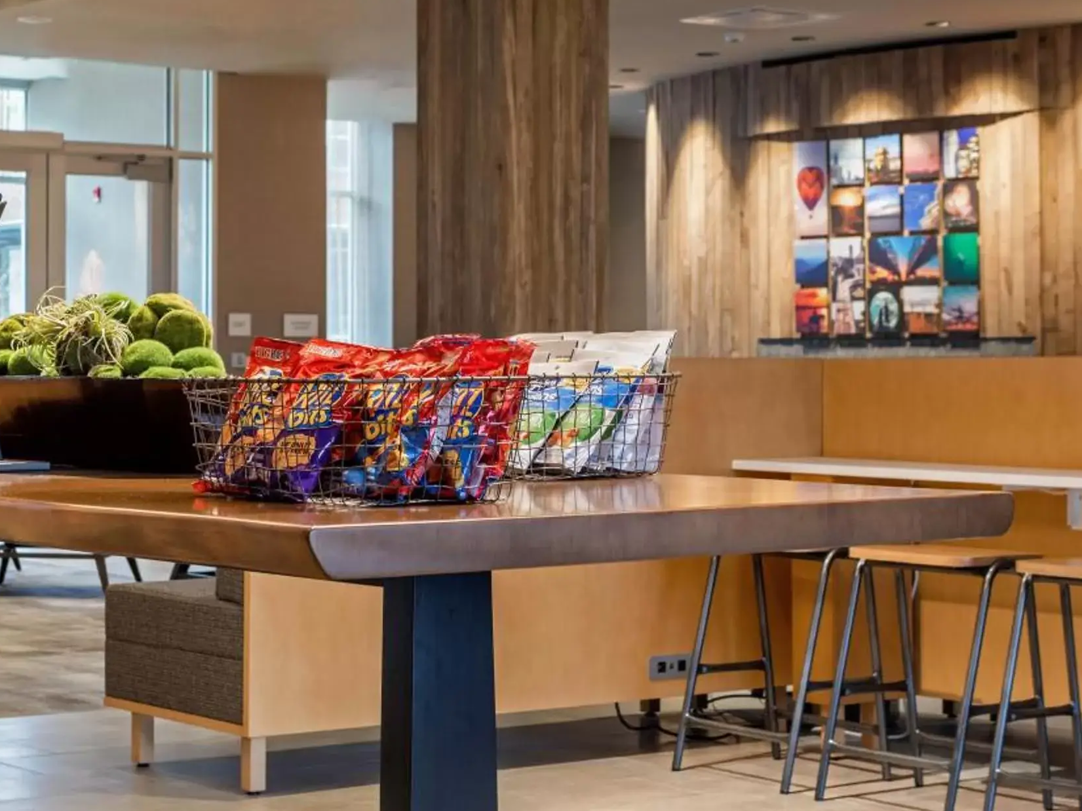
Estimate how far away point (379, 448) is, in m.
1.77
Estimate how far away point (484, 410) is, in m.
1.77
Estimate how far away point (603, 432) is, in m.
2.09
